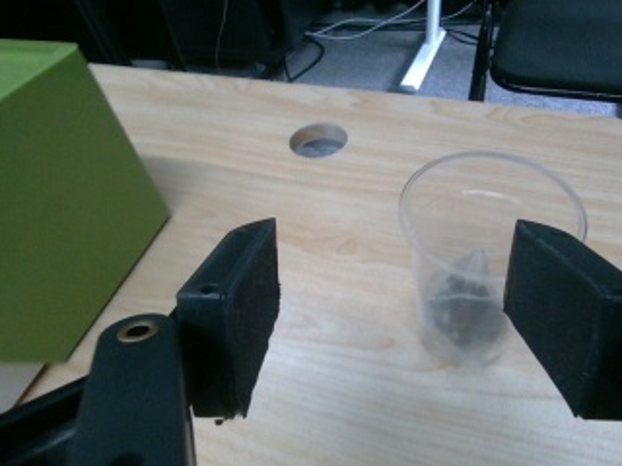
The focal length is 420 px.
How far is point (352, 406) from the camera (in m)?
0.209
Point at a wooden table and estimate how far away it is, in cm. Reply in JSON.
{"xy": [358, 408], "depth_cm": 20.8}
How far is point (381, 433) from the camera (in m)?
0.200
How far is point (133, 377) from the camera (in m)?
0.056
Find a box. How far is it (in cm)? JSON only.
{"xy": [28, 195], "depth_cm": 20.3}
